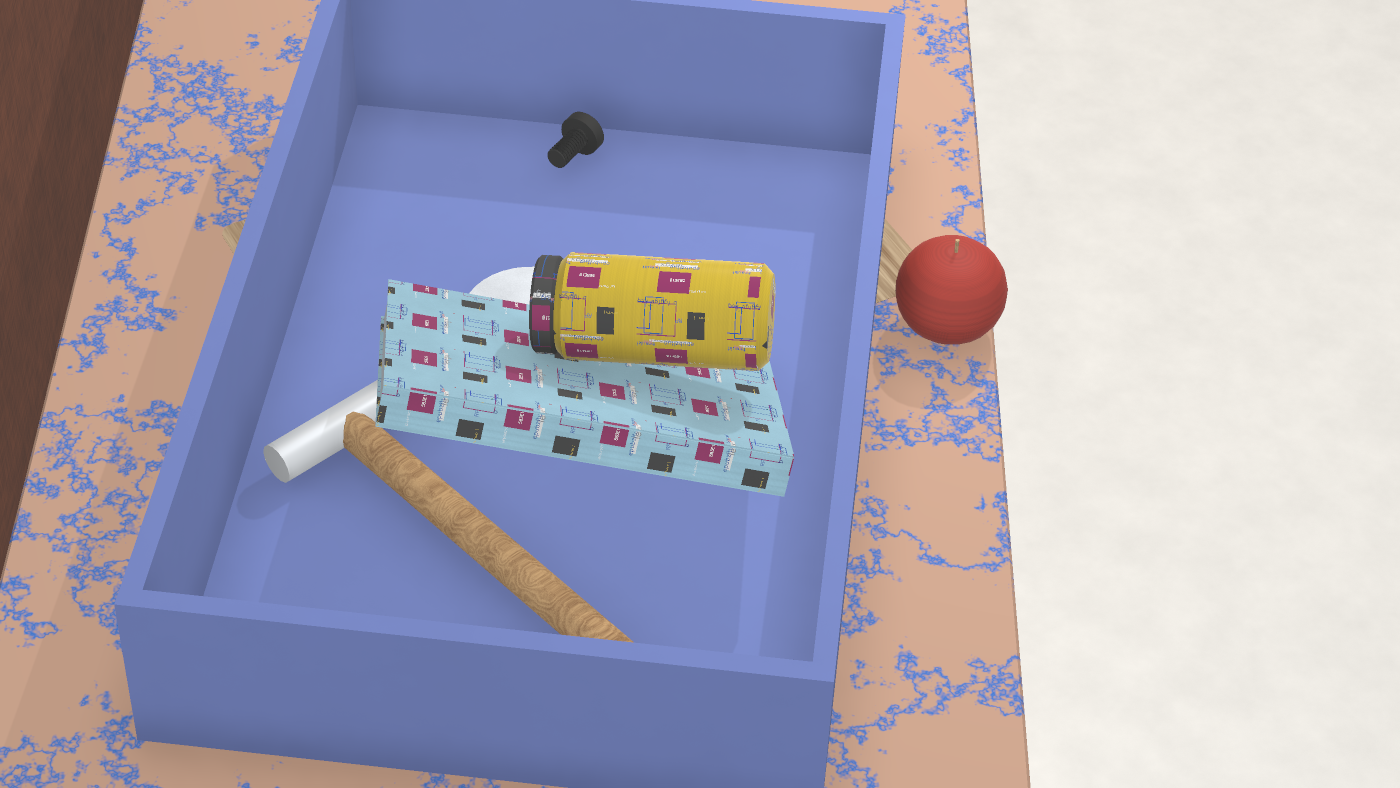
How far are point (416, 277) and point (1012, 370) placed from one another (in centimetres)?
114.0

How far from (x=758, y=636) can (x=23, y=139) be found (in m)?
0.768

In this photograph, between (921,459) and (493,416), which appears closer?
(493,416)

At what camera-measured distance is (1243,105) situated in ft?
10.897

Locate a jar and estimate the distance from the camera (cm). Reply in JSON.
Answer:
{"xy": [653, 310], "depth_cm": 177.0}

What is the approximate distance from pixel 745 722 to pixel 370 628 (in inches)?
8.44

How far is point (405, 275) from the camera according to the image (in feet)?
6.523

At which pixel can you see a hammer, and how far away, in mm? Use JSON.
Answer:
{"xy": [437, 508], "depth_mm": 1801}

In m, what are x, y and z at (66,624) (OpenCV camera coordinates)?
(-0.382, 0.139, 1.764)

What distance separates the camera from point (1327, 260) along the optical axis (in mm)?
3138

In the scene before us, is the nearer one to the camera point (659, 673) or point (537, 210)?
point (659, 673)

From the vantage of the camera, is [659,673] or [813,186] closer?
[659,673]

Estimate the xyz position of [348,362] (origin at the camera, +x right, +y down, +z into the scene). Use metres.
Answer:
(-0.232, -0.021, 1.927)

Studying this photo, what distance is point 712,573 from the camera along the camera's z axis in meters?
1.804

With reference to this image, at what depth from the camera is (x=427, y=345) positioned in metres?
1.788

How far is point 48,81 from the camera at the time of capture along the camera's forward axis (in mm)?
2275

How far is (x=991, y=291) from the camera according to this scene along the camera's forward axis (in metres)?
1.920

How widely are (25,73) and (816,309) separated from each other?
650 millimetres

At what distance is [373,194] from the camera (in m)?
2.046
